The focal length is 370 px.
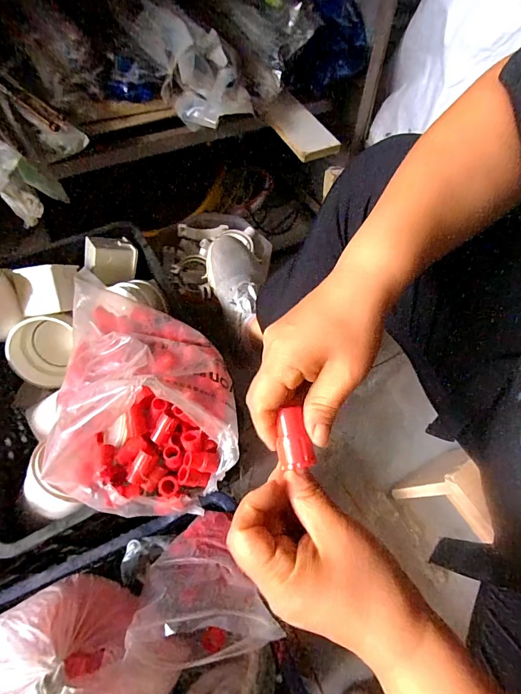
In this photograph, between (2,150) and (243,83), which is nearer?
(2,150)

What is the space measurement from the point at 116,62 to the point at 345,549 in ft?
2.377

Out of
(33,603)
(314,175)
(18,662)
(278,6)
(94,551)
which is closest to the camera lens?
(18,662)

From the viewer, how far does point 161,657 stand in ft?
1.173

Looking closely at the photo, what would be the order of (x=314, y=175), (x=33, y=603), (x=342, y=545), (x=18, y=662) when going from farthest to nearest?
(x=314, y=175) → (x=33, y=603) → (x=18, y=662) → (x=342, y=545)

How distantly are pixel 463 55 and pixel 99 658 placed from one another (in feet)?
2.946

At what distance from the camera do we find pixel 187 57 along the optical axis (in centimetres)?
57.2

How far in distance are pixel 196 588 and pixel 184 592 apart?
13 mm

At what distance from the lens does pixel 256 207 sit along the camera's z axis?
1064 mm

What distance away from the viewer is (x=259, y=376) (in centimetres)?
23.7

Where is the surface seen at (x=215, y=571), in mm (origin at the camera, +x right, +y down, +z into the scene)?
(-52, 257, 421)

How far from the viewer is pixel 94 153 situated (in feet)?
2.253

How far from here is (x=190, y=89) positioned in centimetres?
59.0

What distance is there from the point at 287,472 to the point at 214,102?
0.596 m

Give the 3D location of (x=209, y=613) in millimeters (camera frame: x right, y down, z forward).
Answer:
(-51, 270, 372)

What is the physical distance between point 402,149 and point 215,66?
0.404m

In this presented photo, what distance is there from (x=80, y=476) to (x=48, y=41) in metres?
0.625

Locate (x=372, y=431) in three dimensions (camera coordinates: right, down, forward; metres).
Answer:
(0.237, 0.180, 0.782)

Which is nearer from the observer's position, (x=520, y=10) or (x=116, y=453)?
(x=116, y=453)

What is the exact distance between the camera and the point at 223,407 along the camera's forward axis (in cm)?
44.0

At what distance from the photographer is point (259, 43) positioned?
2.058 feet

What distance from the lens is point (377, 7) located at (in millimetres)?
770

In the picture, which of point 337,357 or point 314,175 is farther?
point 314,175
